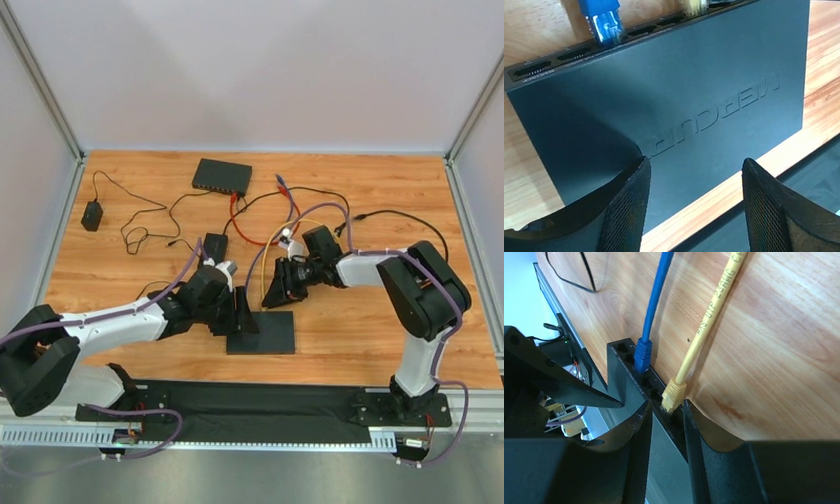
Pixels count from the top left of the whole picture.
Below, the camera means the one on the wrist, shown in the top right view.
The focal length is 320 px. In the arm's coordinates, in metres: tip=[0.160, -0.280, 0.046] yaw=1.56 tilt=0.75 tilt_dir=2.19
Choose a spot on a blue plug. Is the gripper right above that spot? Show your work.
Blue plug: pixel (599, 7)
Where the gripper would land: (676, 153)
Gap right in the image ≈ -0.029 m
Gap up in the image ≈ 0.071 m
Image right, in the arm's axes = (cos(yaw), sin(yaw)) = (cos(1.56), sin(1.56)) = (0.011, 1.000)
Image up, in the arm's axes = (-sin(yaw), cos(yaw)) = (-1.000, 0.011)
Move = gap right × image right + gap up × image up = -0.029 × (0.011, 1.000) + 0.071 × (-1.000, 0.011) = (-0.071, -0.028) m
Goal = tip + move = (0.160, -0.280) + (-0.071, -0.028) = (0.089, -0.308) m
Distance to move = √((-0.071)² + (-0.028)²) = 0.076 m
Lined up (within 0.02 m)? 0.076 ≥ 0.02, so no
